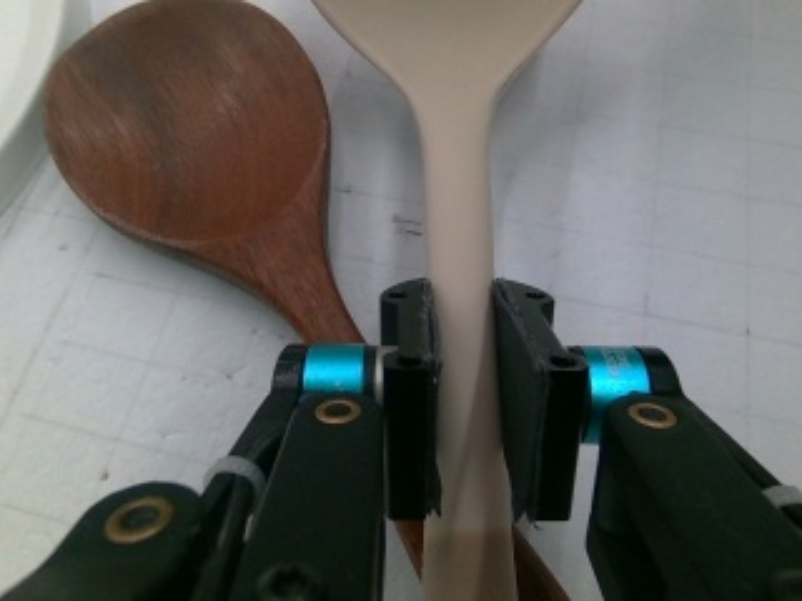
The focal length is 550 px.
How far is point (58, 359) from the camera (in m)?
0.14
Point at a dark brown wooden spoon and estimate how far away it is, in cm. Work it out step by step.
Pixel: (189, 128)
Endpoints: (81, 197), (326, 160)
Size in the image = sqrt((326 - 81)^2 + (197 - 160)^2) = 248 px
Physical size ≈ 6.3 cm
Distance = focal length * physical size / size in the image = 550 * 6.3 / 248 = 14.0 cm
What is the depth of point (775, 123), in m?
0.15
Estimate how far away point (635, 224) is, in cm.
14.4
